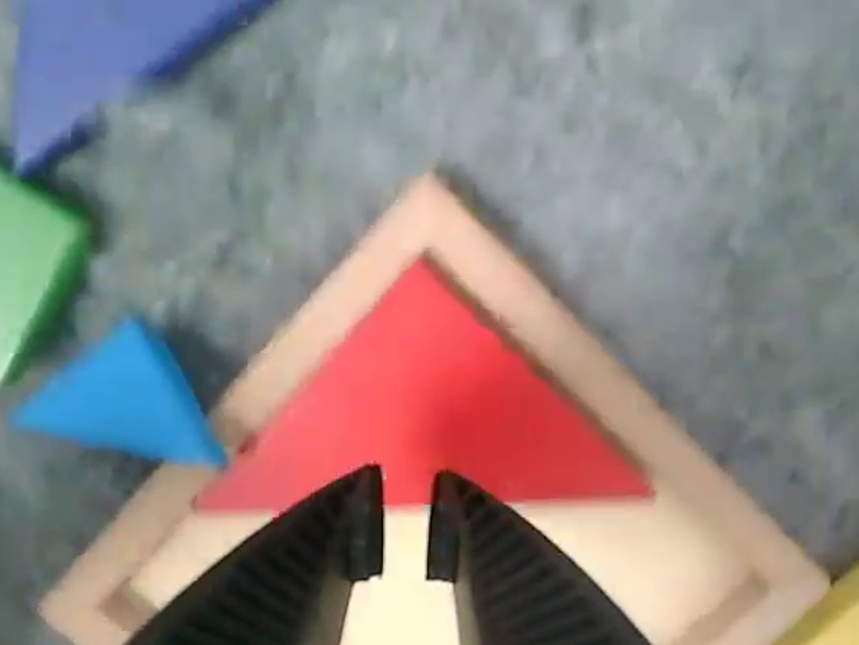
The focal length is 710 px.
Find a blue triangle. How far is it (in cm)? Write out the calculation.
Position in the image: (125, 398)
Edge pixels: (117, 450), (142, 322)
Size in the image = √((142 - 117)² + (450 - 322)²) = 130 px
True size ≈ 2.5 cm
Distance = focal length × true size / size in the image = 710 × 2.5 / 130 = 13.7 cm
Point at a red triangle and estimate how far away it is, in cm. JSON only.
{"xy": [421, 393], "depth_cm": 14.0}
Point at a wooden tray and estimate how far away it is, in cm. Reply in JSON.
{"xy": [699, 566], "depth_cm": 15.7}
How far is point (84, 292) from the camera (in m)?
0.141
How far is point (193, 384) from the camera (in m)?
0.147
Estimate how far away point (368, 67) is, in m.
0.133
